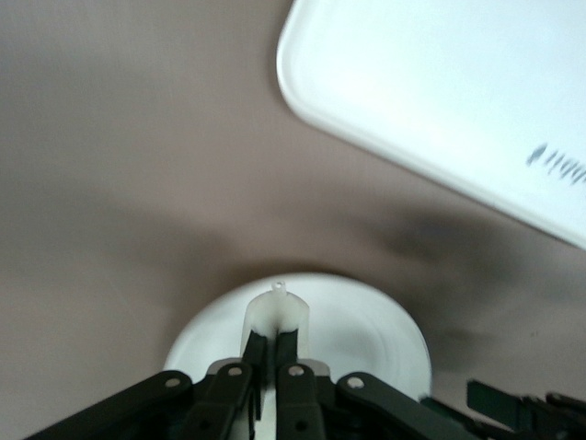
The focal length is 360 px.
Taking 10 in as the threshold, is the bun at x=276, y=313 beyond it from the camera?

no

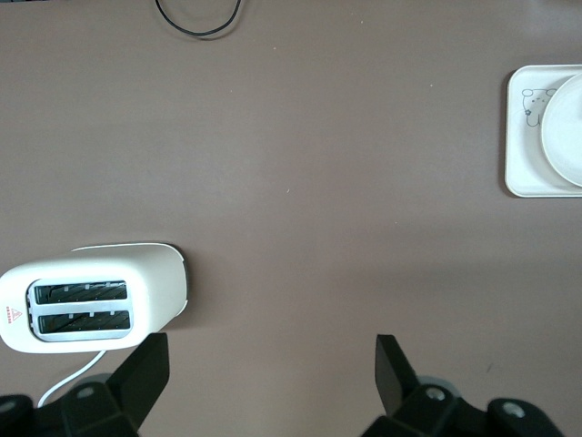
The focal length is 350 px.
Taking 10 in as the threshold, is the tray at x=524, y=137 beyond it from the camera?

yes

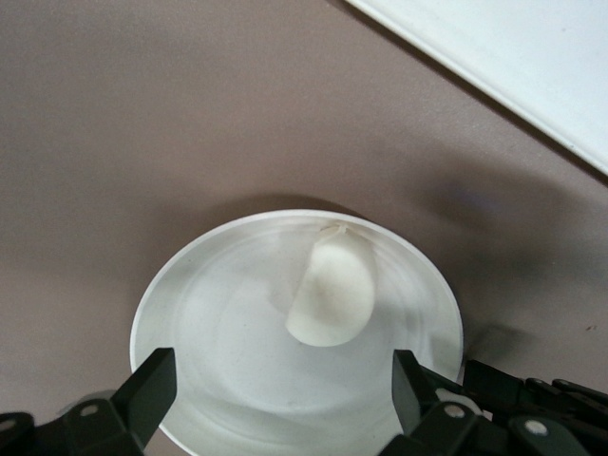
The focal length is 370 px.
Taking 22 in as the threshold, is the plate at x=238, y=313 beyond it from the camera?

no

